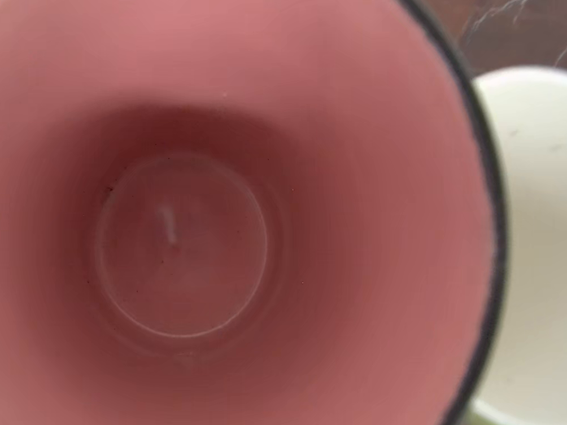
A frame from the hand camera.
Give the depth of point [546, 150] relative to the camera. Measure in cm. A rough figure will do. About 13 centimeters.
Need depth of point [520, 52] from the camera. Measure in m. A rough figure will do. About 0.25 meters.
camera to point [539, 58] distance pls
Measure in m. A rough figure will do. About 0.26 meters.
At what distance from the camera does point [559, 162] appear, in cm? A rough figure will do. About 13 centimeters.
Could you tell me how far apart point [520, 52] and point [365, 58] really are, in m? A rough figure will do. About 0.22 meters.
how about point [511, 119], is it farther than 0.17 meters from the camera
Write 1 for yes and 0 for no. 0
